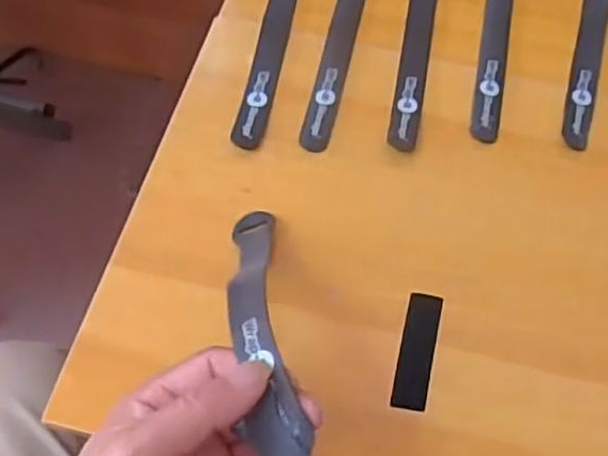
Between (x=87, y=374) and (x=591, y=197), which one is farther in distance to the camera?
(x=591, y=197)

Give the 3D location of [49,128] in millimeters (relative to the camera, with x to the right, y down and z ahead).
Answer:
(-365, -140, 1082)

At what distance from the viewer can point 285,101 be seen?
1.590 feet

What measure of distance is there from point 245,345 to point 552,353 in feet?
0.632

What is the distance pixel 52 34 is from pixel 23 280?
1.280 ft

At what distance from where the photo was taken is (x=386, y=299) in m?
0.415

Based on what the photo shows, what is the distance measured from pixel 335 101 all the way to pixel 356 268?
12.3cm

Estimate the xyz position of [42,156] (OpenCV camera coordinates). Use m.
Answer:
(-0.380, -0.100, 1.091)

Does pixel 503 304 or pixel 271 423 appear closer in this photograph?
pixel 271 423

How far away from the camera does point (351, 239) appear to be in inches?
17.06

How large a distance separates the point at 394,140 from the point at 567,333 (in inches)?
6.27

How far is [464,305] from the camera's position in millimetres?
414

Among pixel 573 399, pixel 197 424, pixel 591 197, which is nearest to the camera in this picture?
pixel 197 424

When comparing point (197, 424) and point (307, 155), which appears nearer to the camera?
point (197, 424)

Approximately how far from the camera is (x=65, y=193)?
1.107 m

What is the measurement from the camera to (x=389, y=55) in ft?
1.642

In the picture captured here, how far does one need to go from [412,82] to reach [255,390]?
272mm

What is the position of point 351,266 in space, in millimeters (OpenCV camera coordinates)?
(30, 24, 425)

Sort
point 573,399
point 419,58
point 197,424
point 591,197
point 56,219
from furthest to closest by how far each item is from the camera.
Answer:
point 56,219 > point 419,58 > point 591,197 > point 573,399 > point 197,424

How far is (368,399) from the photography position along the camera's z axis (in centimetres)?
38.4

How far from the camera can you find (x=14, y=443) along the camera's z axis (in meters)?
0.415

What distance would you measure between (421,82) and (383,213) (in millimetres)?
104

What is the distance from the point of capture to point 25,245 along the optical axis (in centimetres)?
110.0
